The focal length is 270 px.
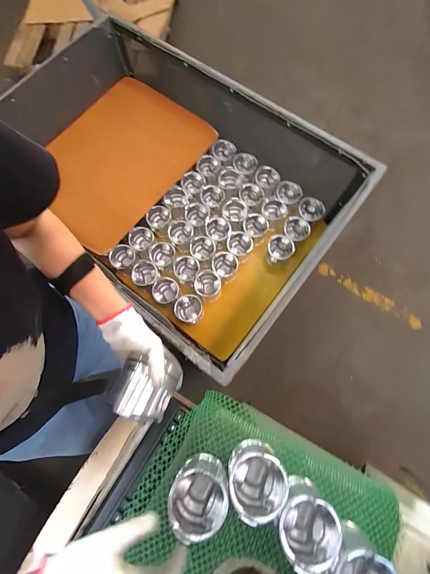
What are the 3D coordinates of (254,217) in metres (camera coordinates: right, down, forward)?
(0.143, -0.250, 0.968)

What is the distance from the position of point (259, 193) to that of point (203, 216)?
22.1cm

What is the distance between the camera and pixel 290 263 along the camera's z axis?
962mm

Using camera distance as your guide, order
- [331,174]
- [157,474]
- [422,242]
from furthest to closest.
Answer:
[422,242]
[331,174]
[157,474]

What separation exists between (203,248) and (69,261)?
610 millimetres

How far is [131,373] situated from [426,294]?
81.19 inches

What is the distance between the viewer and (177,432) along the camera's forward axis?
53.1 cm

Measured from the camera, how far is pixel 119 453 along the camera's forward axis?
0.568m

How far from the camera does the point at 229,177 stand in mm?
1019

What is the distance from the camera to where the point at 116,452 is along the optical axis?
565mm

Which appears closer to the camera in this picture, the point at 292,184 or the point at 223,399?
the point at 223,399

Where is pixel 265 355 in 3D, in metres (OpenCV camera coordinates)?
(0.241, 0.330, 1.287)

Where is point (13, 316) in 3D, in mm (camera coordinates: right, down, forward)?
(-214, 32, 284)

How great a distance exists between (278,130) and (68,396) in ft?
3.070

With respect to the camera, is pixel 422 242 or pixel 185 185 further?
pixel 422 242

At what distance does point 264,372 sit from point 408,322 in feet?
2.290

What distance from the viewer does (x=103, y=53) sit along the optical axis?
1.036 metres

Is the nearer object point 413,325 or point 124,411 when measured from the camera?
point 124,411

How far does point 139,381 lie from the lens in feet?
1.271

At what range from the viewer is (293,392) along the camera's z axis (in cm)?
117.9

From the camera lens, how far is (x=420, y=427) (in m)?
1.002

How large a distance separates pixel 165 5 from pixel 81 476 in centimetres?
252.7

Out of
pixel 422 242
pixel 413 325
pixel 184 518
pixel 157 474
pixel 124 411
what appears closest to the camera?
pixel 124 411
